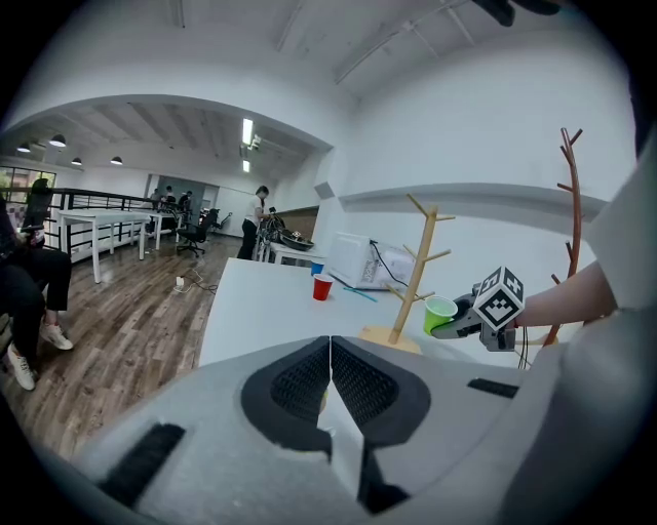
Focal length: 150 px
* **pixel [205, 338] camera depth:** 21.1 cm
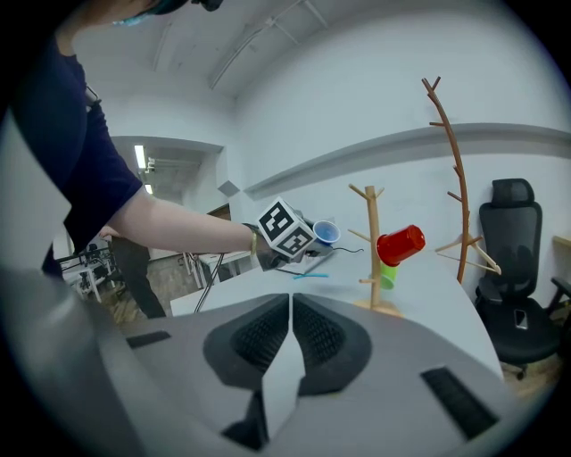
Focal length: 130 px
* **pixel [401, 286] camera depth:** 37.6 cm
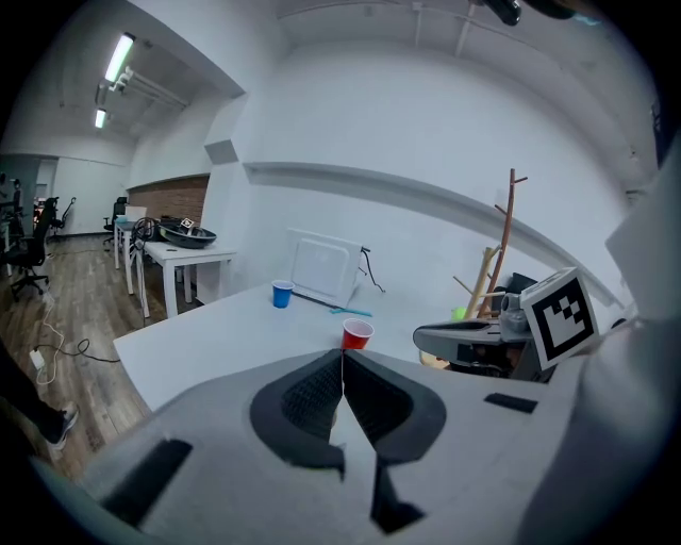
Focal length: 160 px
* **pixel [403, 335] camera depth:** 50.4 cm
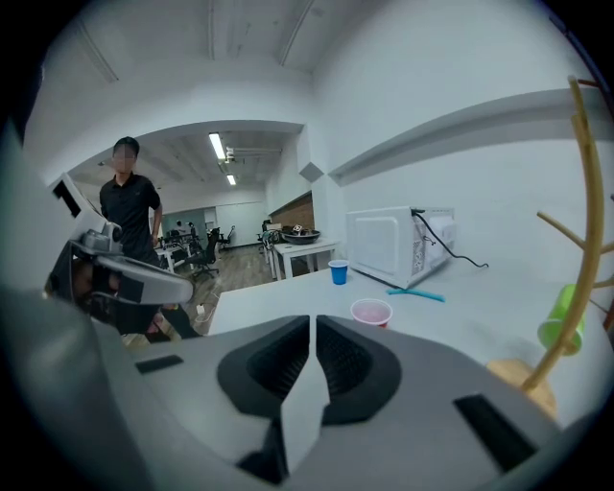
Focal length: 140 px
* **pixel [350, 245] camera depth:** 59.7 cm
